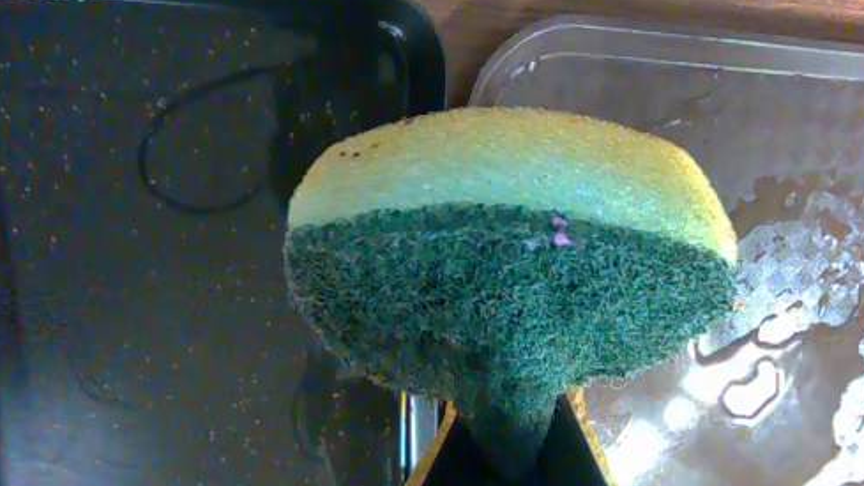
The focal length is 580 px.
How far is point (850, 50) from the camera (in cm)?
29.0
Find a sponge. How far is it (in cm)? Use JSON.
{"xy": [509, 243], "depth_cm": 7.0}
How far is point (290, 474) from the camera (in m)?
0.256
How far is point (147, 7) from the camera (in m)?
0.201
